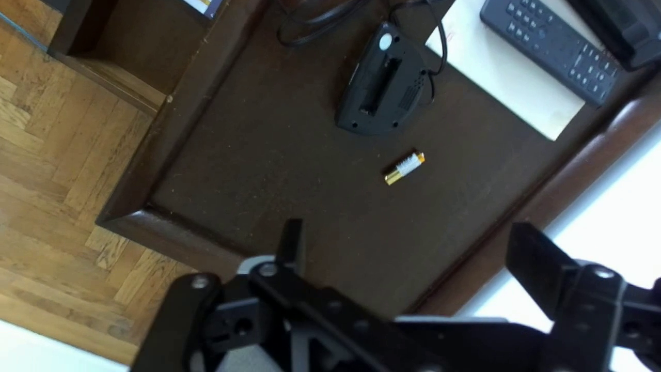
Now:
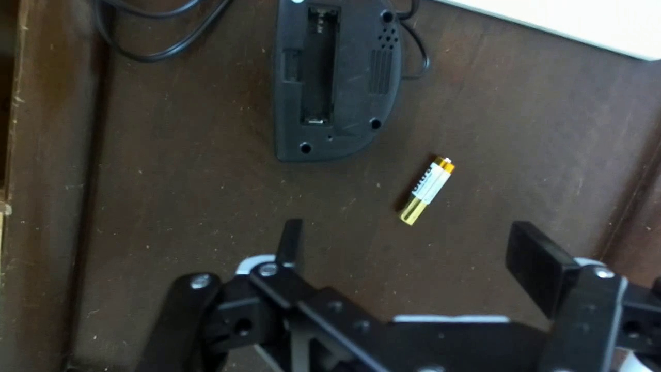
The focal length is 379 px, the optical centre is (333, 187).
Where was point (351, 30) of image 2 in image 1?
[402, 72]
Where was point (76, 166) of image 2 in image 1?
[211, 85]
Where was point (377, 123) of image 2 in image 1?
[396, 124]
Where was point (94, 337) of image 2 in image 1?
[172, 190]
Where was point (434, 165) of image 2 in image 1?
[414, 155]
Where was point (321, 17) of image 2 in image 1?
[389, 59]
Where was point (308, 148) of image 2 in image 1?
[356, 124]
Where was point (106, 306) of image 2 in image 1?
[188, 174]
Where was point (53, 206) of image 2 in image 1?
[190, 104]
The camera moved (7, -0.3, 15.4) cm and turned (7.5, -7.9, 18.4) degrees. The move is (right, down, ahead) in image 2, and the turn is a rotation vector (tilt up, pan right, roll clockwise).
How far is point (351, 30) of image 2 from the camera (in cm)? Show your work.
Same point in image 1: (402, 72)
Lens distortion: small
With the camera's turn undone = (402, 72) rotated by (-7.5, 7.9, -18.4) degrees = (421, 97)
Shift in x = 421 - 351 = 70 px
Pixels from centre = 421 - 333 = 88 px
Depth = (focal length · move right - pixels from centre · move ahead) / shift = (379 · 7 - 88 · 15.4) / 70 = (2653 - 1355.2) / 70 = 1297.8 / 70 = 18.5 cm
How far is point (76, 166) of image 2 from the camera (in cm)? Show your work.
Same point in image 1: (211, 85)
Lens distortion: small
With the camera's turn undone = (211, 85) rotated by (-7.5, 7.9, -18.4) degrees = (251, 172)
Shift in x = 251 - 76 = 175 px
Pixels from centre = 251 - 333 = -82 px
Depth = (focal length · move right - pixels from centre · move ahead) / shift = (379 · 7 - (-82) · 15.4) / 175 = (2653 - (-1262.8)) / 175 = 3915.8 / 175 = 22.4 cm
